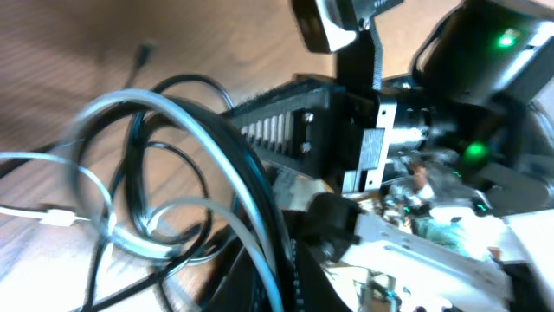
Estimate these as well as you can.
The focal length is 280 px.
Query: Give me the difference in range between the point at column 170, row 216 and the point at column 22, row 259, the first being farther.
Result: Approximately 12.0 cm
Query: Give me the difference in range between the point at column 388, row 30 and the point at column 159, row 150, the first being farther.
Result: Approximately 41.2 cm
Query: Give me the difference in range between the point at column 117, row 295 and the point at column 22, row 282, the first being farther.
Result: Approximately 5.9 cm
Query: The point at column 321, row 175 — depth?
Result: Approximately 19.1 cm
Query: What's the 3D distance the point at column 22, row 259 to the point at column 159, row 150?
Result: Approximately 15.1 cm
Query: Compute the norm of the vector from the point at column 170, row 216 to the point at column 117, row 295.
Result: Approximately 9.3 cm
